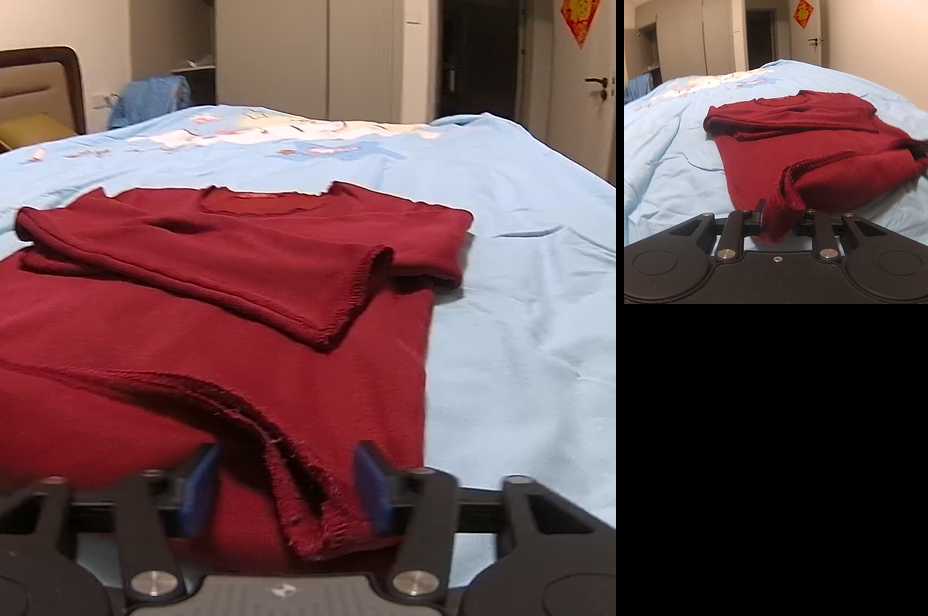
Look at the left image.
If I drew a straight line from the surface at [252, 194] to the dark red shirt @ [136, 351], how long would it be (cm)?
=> 34 cm
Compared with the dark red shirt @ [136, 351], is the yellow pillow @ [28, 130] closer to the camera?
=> no
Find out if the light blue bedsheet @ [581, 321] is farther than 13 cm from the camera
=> yes
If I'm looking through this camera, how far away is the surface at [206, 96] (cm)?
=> 307 cm
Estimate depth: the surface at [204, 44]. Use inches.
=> 129 in
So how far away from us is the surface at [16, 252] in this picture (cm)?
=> 38 cm
